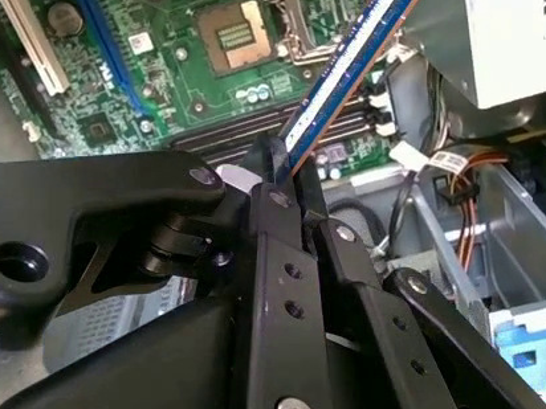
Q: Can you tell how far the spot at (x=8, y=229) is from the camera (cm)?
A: 7.0
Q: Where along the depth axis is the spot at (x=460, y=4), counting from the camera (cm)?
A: 18.8
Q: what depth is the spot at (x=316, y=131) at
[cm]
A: 14.8
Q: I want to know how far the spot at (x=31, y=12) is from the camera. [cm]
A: 30.8
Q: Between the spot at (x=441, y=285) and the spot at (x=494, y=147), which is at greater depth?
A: spot at (x=441, y=285)
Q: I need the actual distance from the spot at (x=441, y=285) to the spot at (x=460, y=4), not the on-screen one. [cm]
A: 23.4
